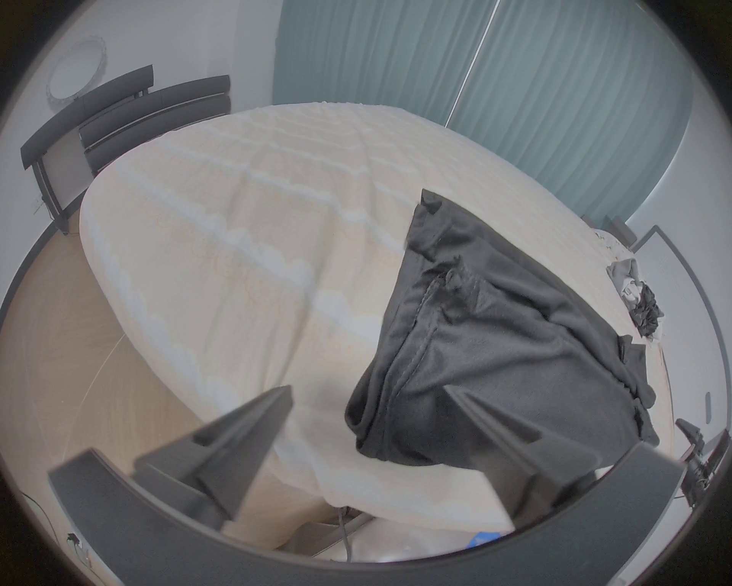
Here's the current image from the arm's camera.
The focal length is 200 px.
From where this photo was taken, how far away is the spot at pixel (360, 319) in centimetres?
11.0 cm
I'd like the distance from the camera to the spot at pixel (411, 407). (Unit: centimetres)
8.9 cm
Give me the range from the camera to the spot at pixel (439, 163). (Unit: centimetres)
32.6 cm
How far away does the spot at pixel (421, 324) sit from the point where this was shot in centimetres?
11.3 cm
